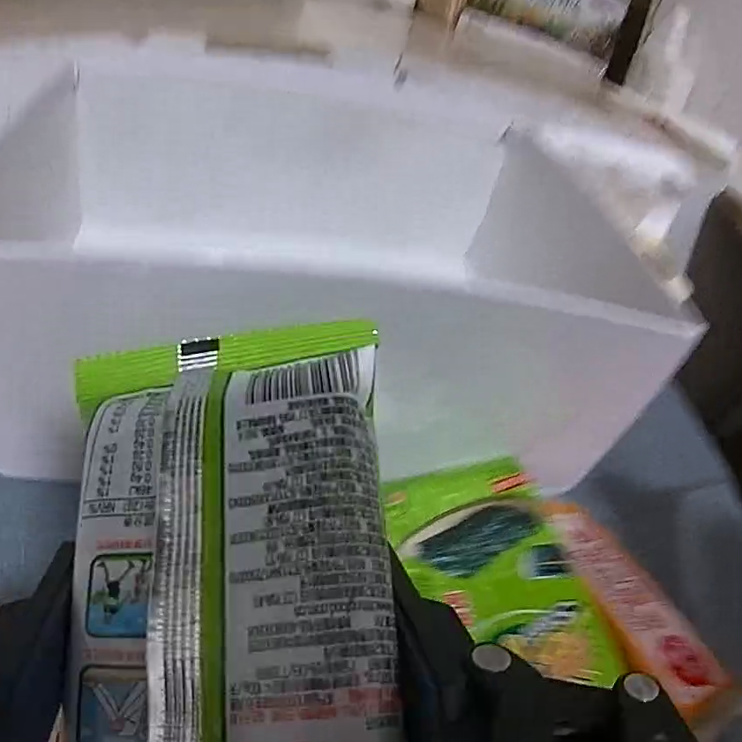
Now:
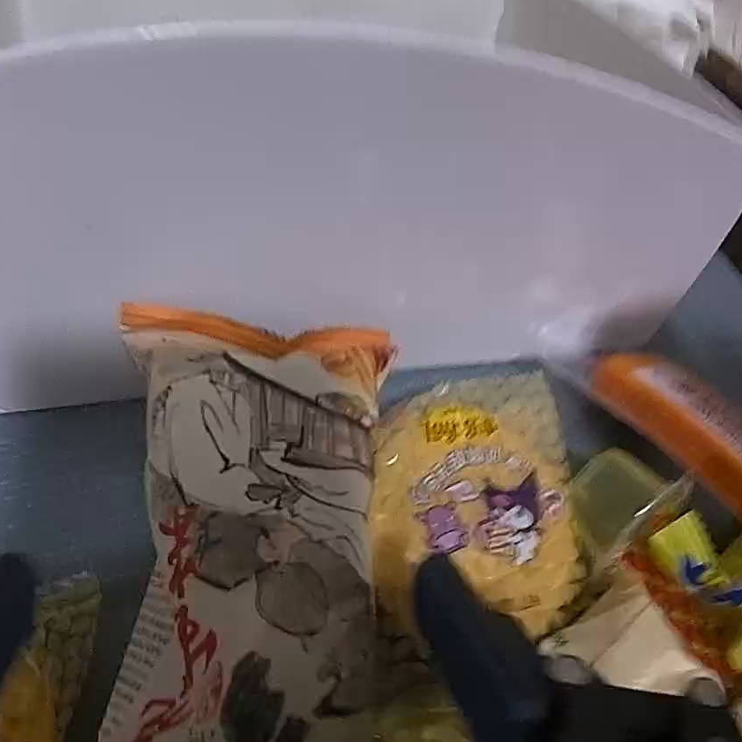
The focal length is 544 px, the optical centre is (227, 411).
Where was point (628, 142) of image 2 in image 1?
[529, 338]
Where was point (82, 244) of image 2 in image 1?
hidden
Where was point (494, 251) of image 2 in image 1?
[406, 415]
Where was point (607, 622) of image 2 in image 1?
hidden
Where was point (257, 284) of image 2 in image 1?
hidden
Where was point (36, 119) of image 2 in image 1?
[65, 294]
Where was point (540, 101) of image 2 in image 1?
[442, 310]
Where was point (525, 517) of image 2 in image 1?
hidden
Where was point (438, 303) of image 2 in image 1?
hidden
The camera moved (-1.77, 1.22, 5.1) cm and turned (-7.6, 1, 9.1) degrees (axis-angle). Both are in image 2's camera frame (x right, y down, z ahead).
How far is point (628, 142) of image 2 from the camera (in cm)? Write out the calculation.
In image 1: (529, 338)
Lens distortion: too large to triangulate
Depth by eye ≈ 10.2 cm
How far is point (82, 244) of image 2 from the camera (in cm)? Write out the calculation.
In image 1: hidden, so can't triangulate
Depth by eye ≈ 12.0 cm
